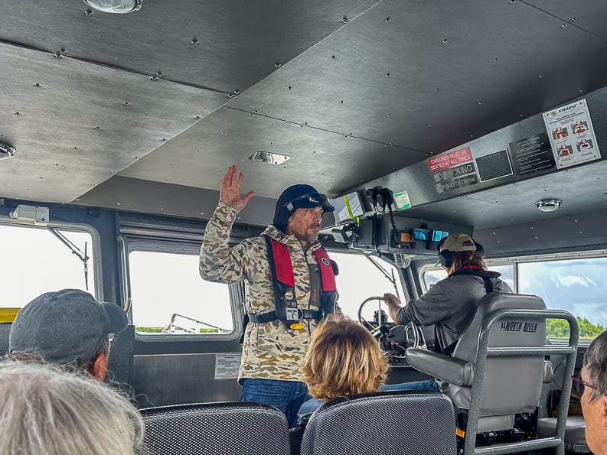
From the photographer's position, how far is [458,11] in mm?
2623

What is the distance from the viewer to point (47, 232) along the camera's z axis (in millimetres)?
5540

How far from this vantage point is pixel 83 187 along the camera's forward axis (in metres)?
4.96

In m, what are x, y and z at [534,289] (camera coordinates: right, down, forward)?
(2.10, 0.56, 5.65)

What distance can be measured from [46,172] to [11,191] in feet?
2.41

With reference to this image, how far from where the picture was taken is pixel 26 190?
507cm

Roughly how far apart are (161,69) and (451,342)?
2.16 meters

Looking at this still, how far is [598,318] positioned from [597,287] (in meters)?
0.25

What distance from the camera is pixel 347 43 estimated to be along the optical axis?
2965 mm

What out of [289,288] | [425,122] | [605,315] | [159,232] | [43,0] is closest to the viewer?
[43,0]

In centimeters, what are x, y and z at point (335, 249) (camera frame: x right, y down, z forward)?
(34, 23, 656)

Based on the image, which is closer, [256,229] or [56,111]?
[56,111]

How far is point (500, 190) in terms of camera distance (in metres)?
4.35

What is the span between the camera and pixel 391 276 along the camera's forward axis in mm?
6688

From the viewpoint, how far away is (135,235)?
581 centimetres

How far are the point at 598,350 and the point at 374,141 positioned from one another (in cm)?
297

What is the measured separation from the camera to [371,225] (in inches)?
224

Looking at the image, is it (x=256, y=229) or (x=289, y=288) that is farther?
(x=256, y=229)

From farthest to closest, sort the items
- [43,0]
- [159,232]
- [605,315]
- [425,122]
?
1. [159,232]
2. [605,315]
3. [425,122]
4. [43,0]

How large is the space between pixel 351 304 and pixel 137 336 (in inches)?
84.3

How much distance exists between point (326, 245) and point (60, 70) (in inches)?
154

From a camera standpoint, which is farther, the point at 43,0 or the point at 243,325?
the point at 243,325

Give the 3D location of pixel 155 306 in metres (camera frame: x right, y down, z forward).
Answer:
(-1.34, 0.72, 5.87)
